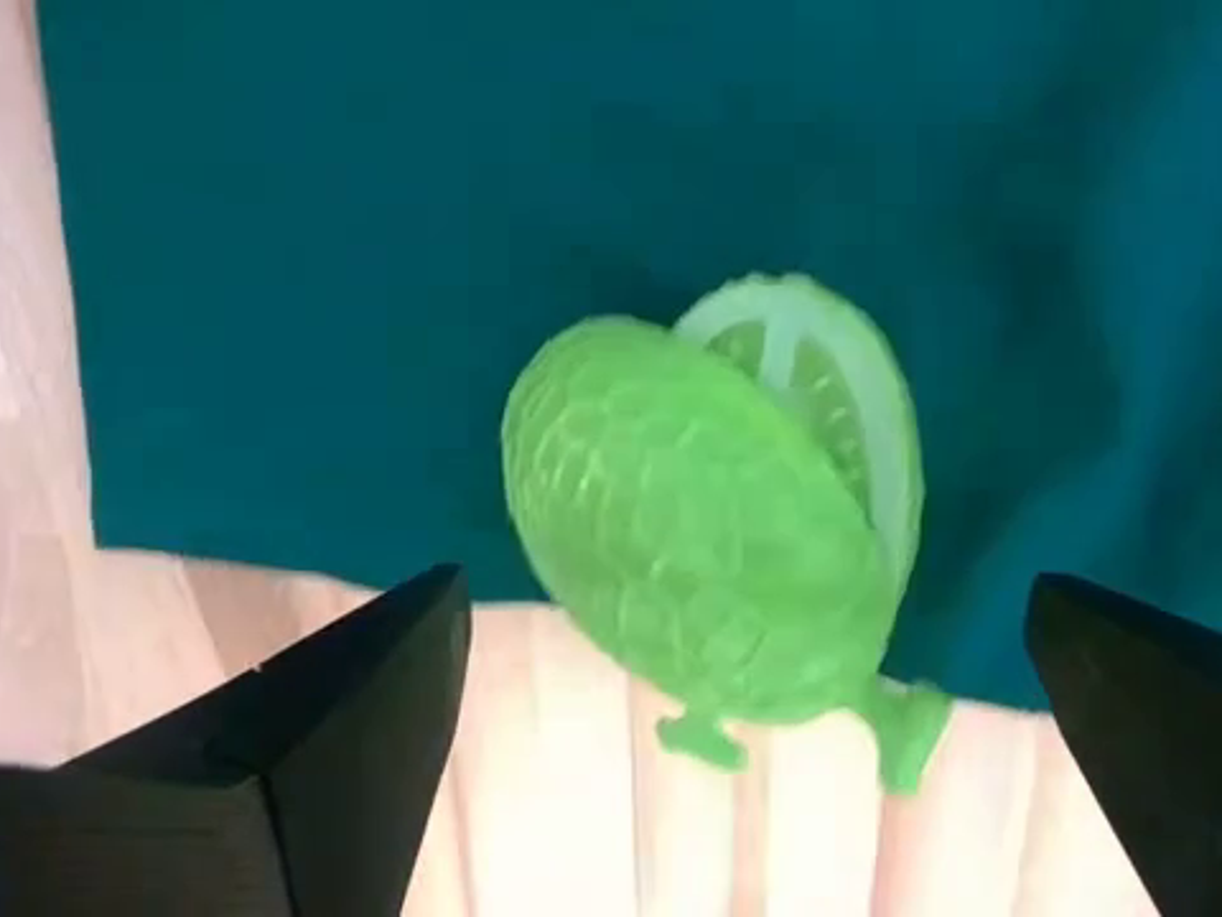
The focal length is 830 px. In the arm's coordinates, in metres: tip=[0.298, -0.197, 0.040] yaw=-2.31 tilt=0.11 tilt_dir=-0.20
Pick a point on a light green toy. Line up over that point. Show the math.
Light green toy: pixel (711, 520)
Where the gripper would land: (744, 605)
Offset right in the image ~ -0.005 m
Offset up in the image ~ 0.012 m
Image right, in the arm's axes = (cos(yaw), sin(yaw)) = (cos(-2.31), sin(-2.31)) = (-0.674, -0.739)
Image up, in the arm's axes = (-sin(yaw), cos(yaw)) = (0.739, -0.674)
Move = offset right * image right + offset up * image up = -0.005 * (-0.674, -0.739) + 0.012 * (0.739, -0.674) = (0.012, -0.004) m
New position = tip + move = (0.298, -0.197) + (0.012, -0.004) = (0.310, -0.201) m
Length of the move = sqrt(0.012**2 + (-0.004)**2) = 0.013 m
Already lined up (within 0.02 m)? 0.013 < 0.02, so yes
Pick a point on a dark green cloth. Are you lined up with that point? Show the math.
Dark green cloth: pixel (619, 177)
Where the gripper would land: (744, 605)
Offset right in the image ~ -0.020 m
Offset up in the image ~ 0.056 m
Image right, in the arm's axes = (cos(yaw), sin(yaw)) = (cos(-2.31), sin(-2.31)) = (-0.674, -0.739)
Image up, in the arm's axes = (-sin(yaw), cos(yaw)) = (0.739, -0.674)
Move = offset right * image right + offset up * image up = -0.020 * (-0.674, -0.739) + 0.056 * (0.739, -0.674) = (0.055, -0.023) m
New position = tip + move = (0.298, -0.197) + (0.055, -0.023) = (0.353, -0.220) m
Length of the move = sqrt(0.055**2 + (-0.023)**2) = 0.060 m
Lined up (within 0.02 m)? 0.060 >= 0.02, so no
